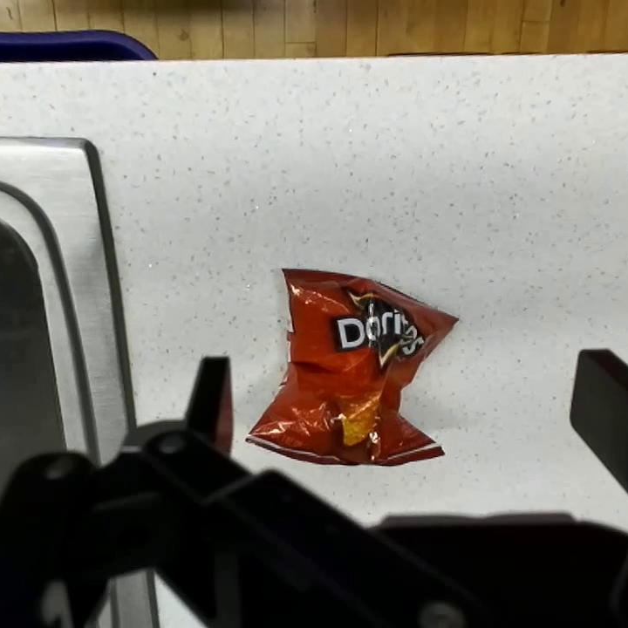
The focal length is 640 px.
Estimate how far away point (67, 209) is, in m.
0.391
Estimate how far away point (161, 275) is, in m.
0.419
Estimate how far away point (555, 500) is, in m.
0.544
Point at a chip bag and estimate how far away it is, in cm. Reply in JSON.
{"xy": [348, 376], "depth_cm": 41.5}
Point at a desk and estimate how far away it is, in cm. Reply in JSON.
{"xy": [547, 200], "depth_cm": 44.1}
